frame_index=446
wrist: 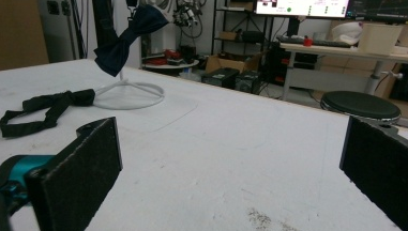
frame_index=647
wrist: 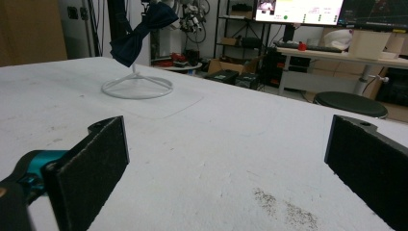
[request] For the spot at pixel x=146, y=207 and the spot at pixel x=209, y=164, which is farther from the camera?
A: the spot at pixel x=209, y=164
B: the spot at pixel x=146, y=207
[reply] A
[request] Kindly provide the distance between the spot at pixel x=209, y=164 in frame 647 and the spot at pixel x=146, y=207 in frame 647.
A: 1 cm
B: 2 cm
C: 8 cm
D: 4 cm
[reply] C
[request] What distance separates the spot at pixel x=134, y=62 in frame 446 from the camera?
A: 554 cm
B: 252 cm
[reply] B
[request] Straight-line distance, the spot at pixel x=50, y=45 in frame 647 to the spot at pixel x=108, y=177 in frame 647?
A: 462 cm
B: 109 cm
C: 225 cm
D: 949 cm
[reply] C
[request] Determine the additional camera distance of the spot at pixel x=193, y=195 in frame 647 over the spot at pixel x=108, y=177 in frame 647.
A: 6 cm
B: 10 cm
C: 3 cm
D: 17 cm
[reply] B
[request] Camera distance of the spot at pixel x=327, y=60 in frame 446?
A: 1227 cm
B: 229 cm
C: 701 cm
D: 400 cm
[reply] B
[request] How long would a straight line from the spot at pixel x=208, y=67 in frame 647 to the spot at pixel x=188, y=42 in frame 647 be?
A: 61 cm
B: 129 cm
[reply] A
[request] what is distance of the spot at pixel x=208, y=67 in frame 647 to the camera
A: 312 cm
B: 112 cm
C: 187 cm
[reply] A
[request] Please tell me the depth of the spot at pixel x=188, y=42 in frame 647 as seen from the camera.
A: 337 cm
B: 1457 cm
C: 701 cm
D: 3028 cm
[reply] A
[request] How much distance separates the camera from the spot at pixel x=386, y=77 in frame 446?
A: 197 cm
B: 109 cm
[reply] A
